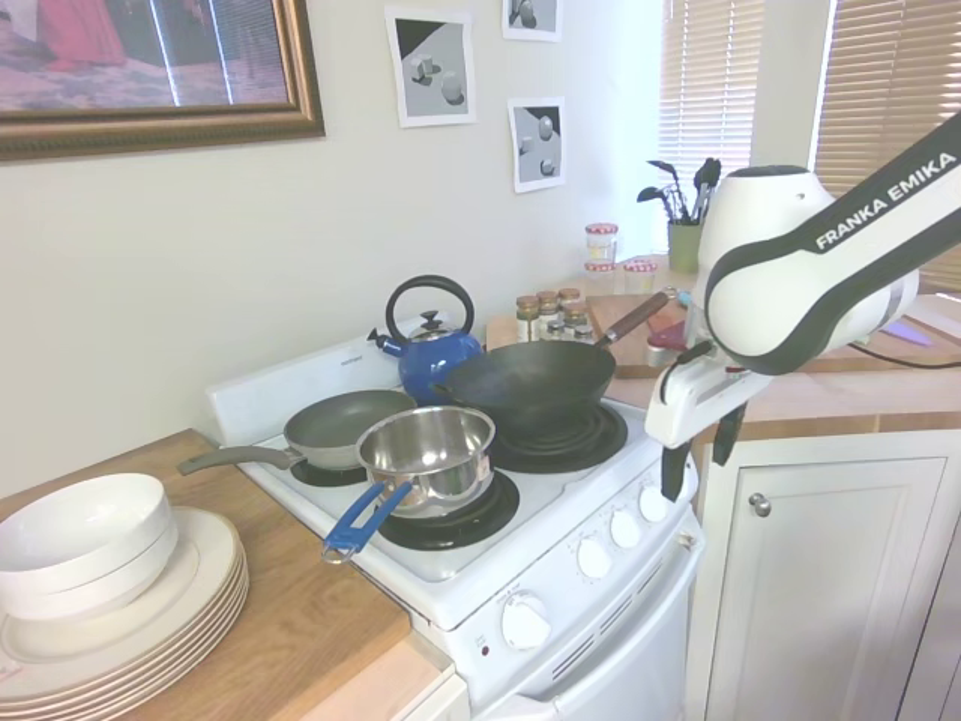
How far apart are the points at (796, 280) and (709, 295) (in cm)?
6.9
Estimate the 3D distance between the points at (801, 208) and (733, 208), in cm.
5.2
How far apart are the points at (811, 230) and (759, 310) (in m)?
0.061
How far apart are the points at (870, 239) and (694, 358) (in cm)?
21.3
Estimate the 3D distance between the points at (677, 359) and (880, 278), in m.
0.199
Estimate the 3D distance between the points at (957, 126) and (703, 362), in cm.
28.5
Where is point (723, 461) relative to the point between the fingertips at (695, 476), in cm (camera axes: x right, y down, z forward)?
3.6, -1.5, 1.2
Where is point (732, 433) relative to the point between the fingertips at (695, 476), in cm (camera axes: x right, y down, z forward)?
3.8, -5.2, -1.0
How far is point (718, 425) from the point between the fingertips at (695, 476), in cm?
6.5
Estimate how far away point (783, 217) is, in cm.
49.5
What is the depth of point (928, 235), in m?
0.340
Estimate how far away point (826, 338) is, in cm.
40.9
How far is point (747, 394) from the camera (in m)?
0.640
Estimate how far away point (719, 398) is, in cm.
60.1
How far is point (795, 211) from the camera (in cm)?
48.9
